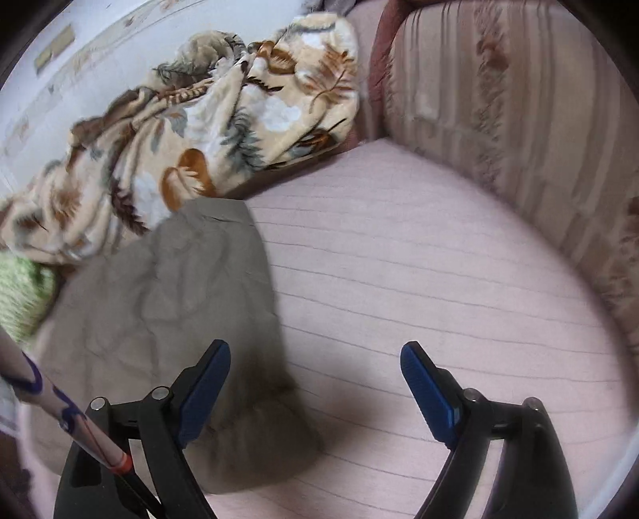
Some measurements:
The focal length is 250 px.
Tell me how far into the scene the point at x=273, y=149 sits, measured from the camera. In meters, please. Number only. 0.36
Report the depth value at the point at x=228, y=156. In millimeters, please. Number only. 340
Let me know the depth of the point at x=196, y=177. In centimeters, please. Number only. 35
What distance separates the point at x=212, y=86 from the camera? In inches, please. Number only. 13
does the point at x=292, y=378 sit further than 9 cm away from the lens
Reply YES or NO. YES.
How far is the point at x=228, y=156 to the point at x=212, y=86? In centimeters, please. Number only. 19
